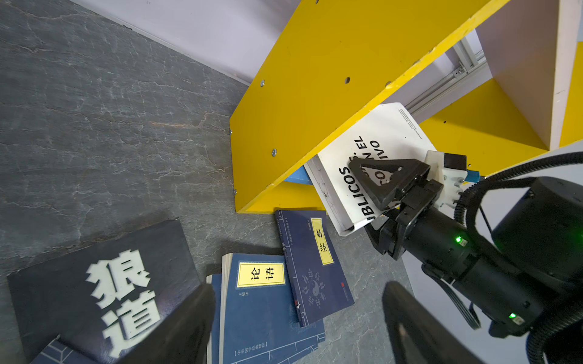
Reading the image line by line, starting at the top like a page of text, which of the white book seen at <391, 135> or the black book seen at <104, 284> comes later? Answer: the black book
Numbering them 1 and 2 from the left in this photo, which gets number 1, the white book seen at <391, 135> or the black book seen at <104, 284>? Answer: the black book
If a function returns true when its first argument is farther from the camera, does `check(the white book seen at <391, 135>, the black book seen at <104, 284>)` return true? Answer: yes
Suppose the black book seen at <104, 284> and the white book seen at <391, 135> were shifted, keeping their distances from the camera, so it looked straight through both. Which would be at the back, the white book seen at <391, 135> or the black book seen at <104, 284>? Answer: the white book
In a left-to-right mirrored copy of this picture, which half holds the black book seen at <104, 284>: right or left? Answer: right
